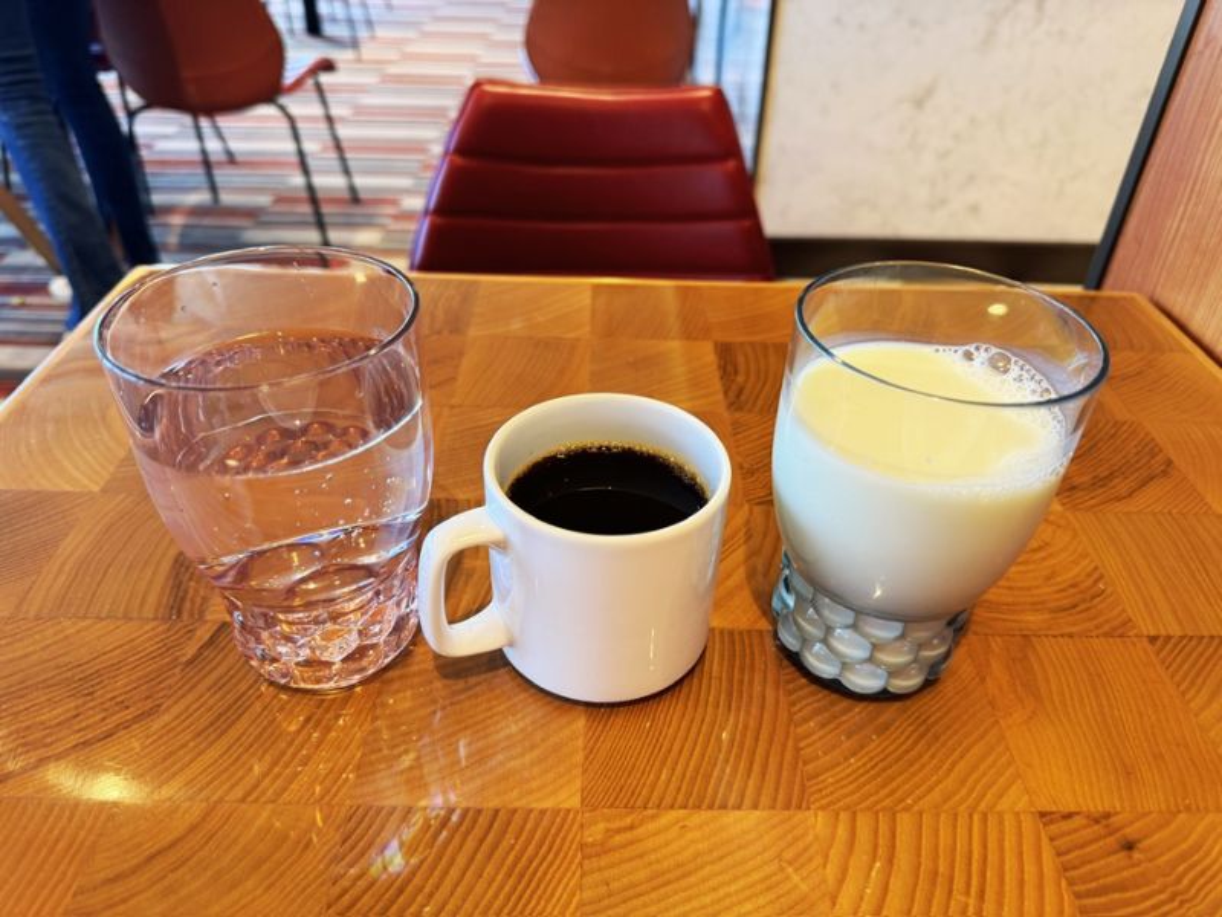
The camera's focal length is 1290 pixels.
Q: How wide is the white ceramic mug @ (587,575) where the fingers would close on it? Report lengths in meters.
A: 0.077
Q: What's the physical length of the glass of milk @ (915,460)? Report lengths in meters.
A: 0.129
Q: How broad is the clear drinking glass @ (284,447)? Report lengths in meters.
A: 0.090
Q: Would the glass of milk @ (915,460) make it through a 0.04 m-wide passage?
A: No.
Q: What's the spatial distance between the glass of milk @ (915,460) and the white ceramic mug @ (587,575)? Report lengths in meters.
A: 0.096
